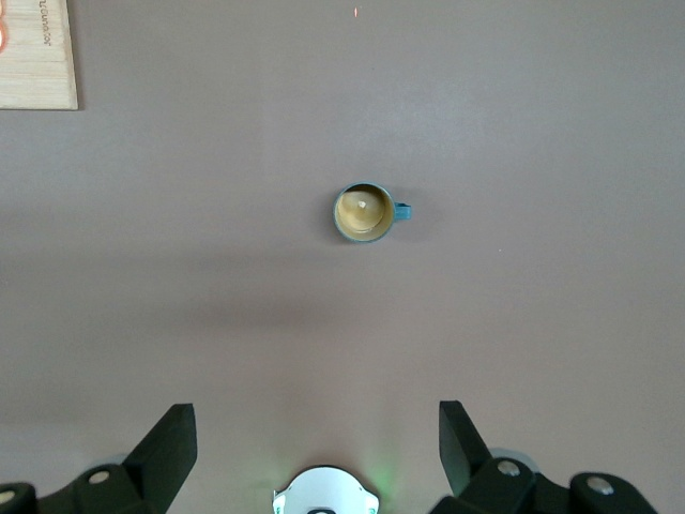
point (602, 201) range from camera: 0.636 meters
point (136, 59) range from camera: 0.607 meters
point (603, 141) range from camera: 0.619 meters
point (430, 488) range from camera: 0.740 meters
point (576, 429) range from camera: 0.712 meters
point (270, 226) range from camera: 0.653 meters
